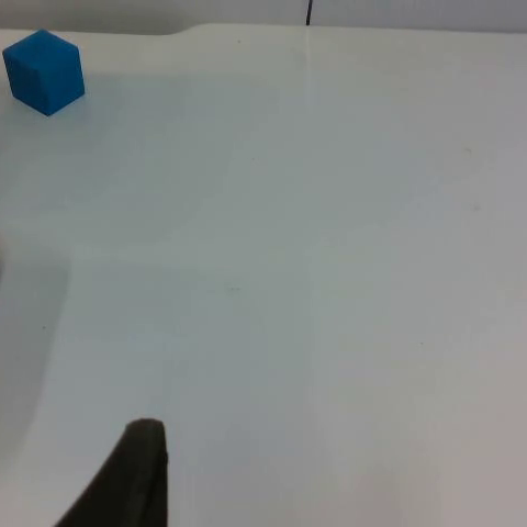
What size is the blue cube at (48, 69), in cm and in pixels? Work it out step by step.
Real size ≈ 7.5 cm
Edges: (11, 90), (80, 53)
Size in the image = √((80 - 11)² + (90 - 53)²) = 78 px
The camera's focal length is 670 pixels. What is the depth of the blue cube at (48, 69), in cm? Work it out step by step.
Distance = focal length × real size / size in the image = 670 × 7.5 / 78 = 64.4 cm
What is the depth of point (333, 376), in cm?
44.7
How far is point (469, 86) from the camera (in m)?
0.66
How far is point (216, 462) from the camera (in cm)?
40.7
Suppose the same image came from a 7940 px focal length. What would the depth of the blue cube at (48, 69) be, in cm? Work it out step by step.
Distance = focal length × real size / size in the image = 7940 × 7.5 / 78 = 763.5 cm
